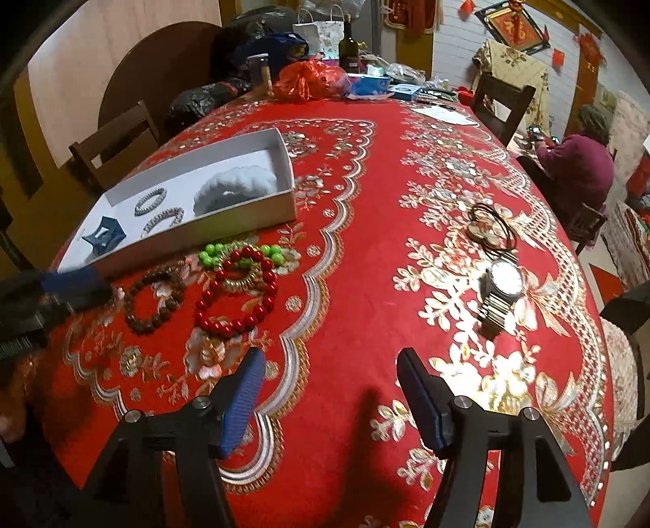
### In this picture, how far from the camera is pixel (369, 487)? [mm] Leave out the unit.
103

### Depth comparison between pixel (309, 352) and pixel (326, 157): which is farther?
pixel (326, 157)

### Pixel (369, 487) is how far from pixel (268, 459)? [mm] Leave out the unit.
59

### Where along the depth axis is pixel (298, 169), counting from the camera? [mm] Leave out the unit.
296

### Pixel (495, 367) and pixel (503, 137): which is further from the camera?
pixel (503, 137)

### Give me the range from the camera to pixel (268, 459). [mm] Leave out the unit.
116

